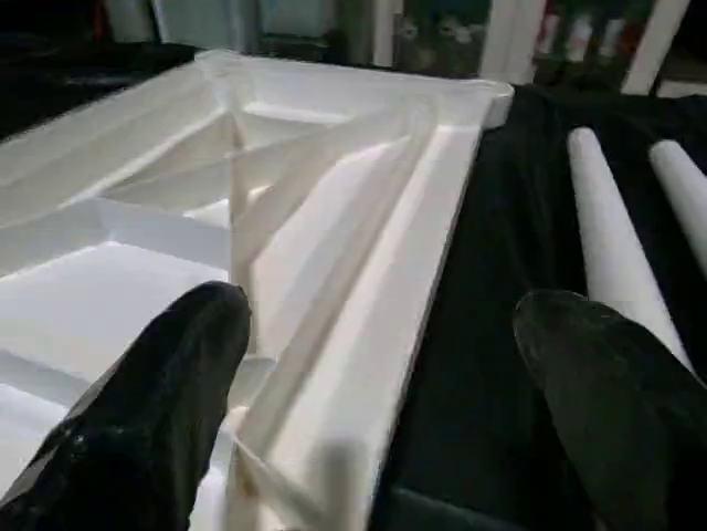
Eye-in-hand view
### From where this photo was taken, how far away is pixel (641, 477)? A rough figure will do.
about 6 cm

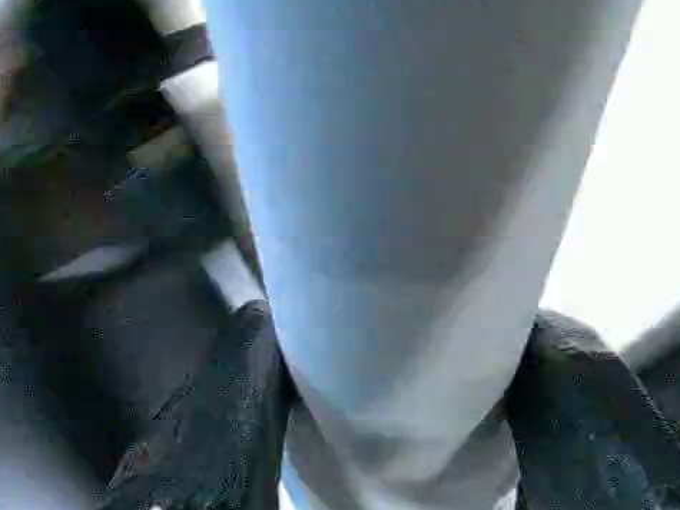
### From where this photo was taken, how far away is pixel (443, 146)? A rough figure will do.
about 5 cm

